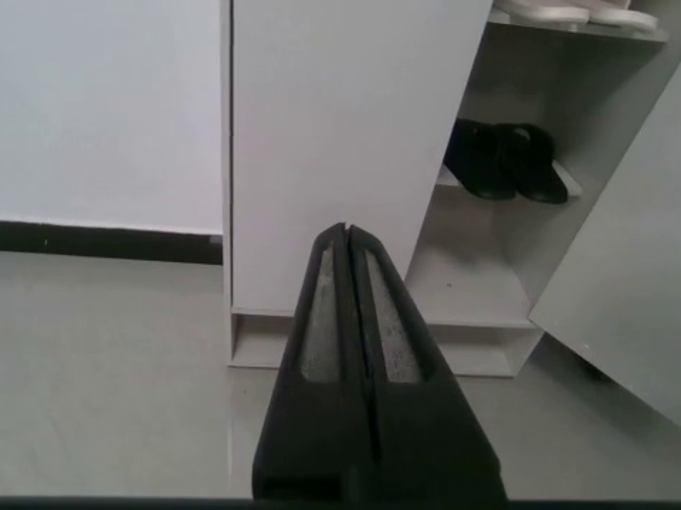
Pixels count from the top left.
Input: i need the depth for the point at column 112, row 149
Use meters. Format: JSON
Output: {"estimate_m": 0.818}
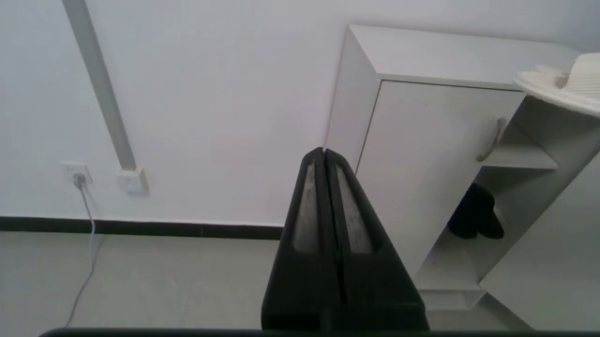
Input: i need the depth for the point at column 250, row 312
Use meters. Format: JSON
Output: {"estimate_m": 0.985}
